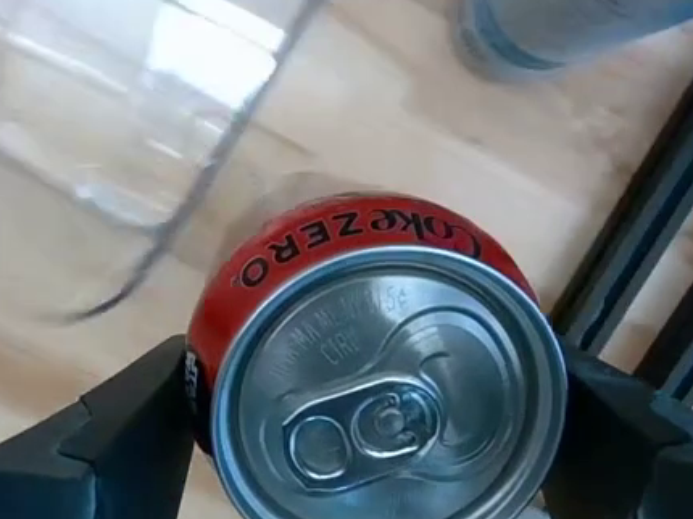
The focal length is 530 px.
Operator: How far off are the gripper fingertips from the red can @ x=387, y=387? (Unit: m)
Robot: 0.027 meters
